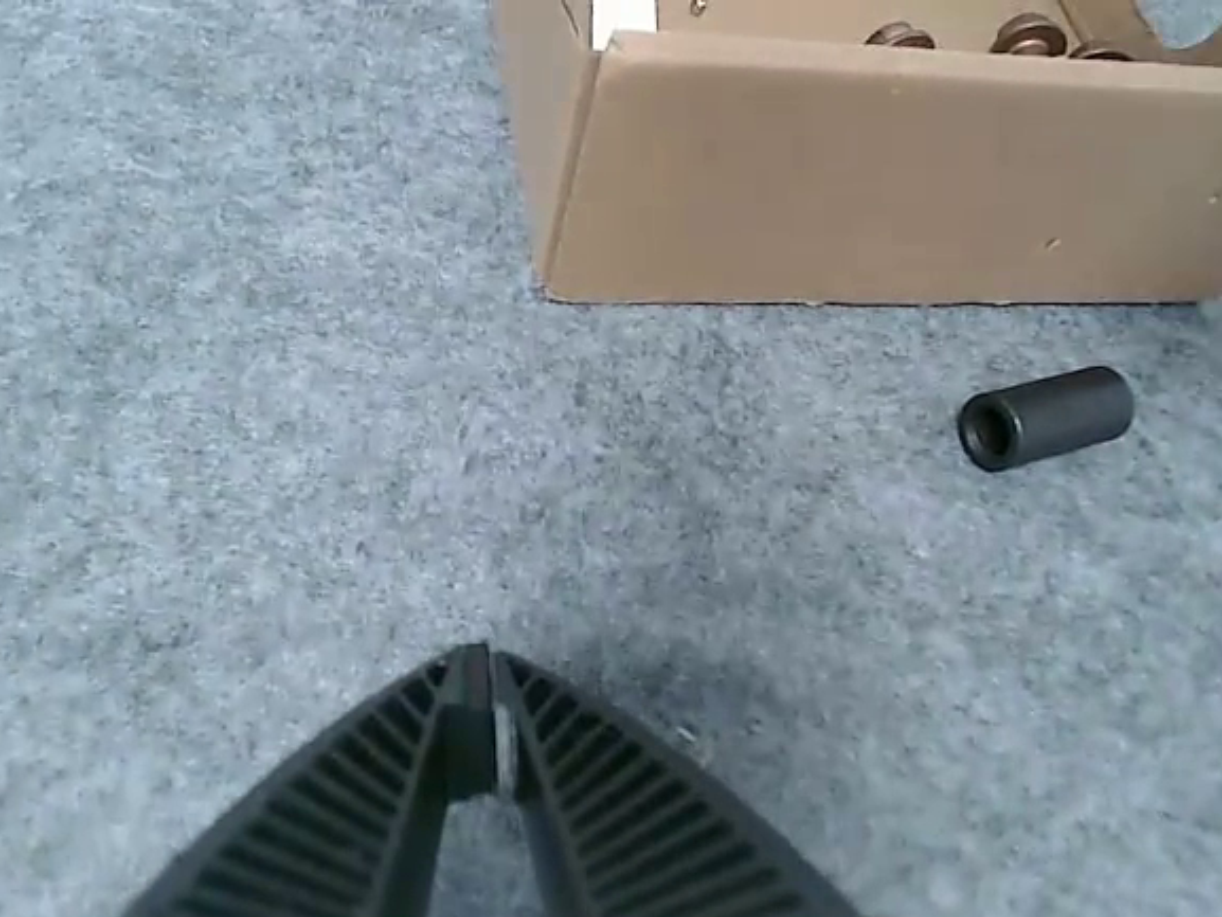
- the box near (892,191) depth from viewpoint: 20.7cm.
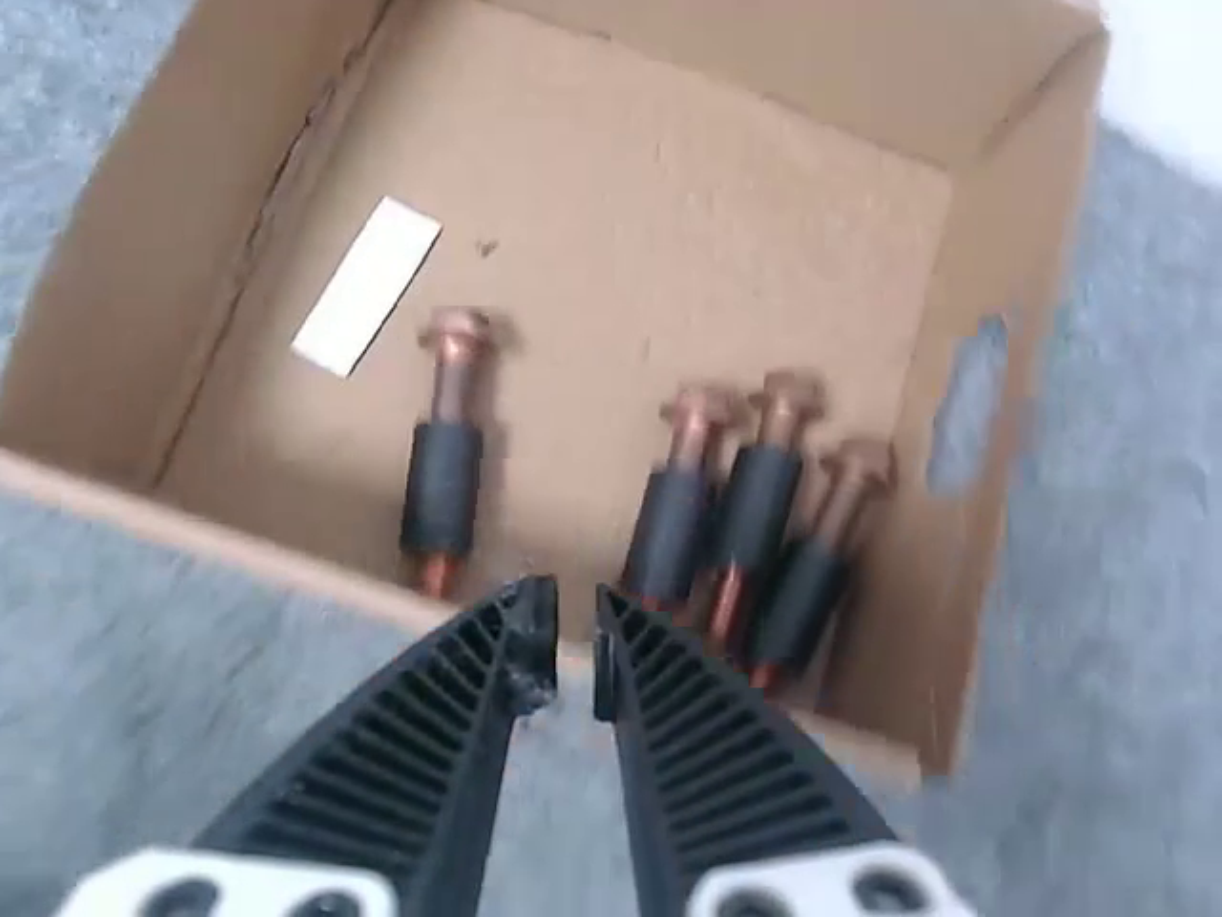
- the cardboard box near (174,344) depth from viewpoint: 21.3cm.
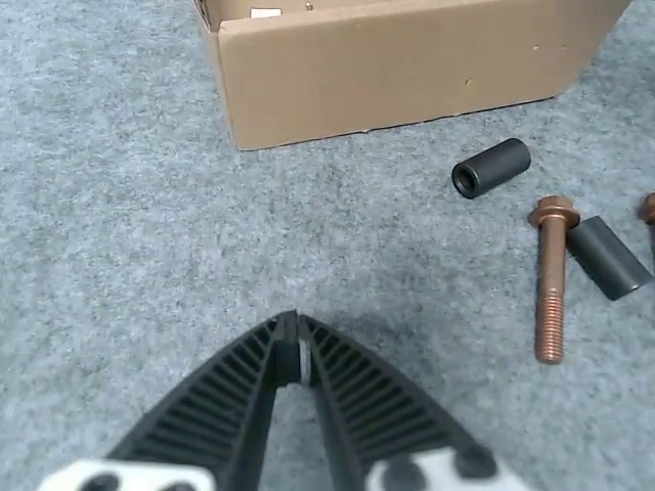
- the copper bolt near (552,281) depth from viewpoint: 18.3cm.
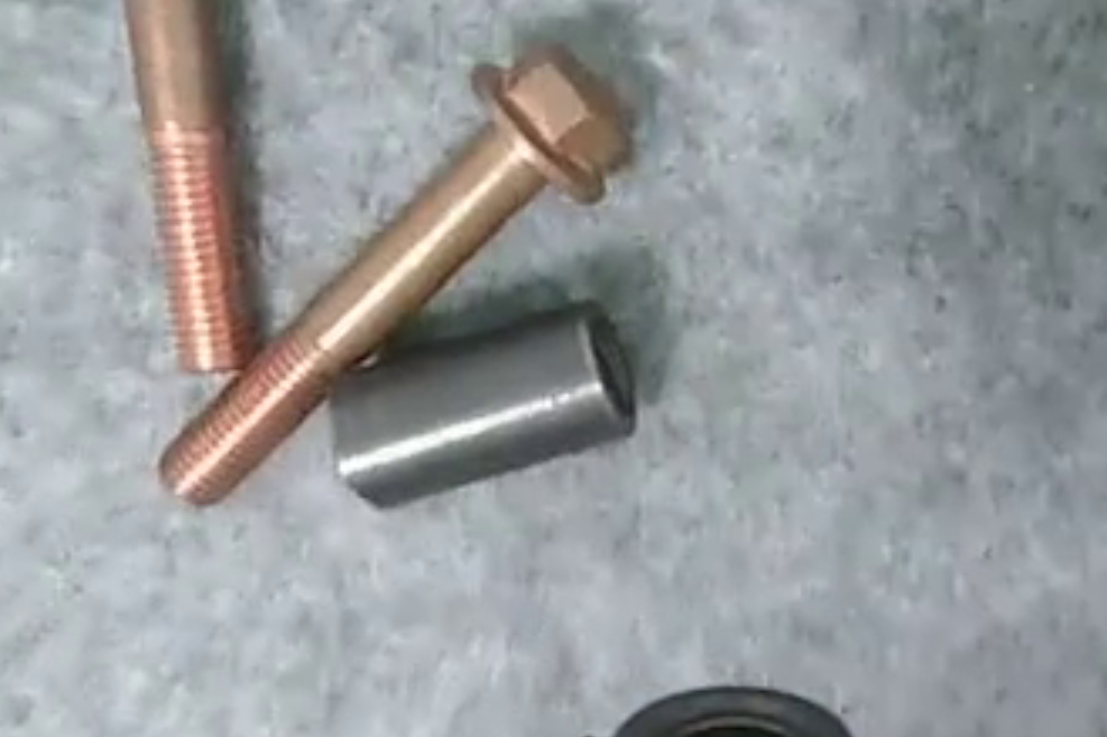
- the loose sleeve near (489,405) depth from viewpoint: 18.0cm.
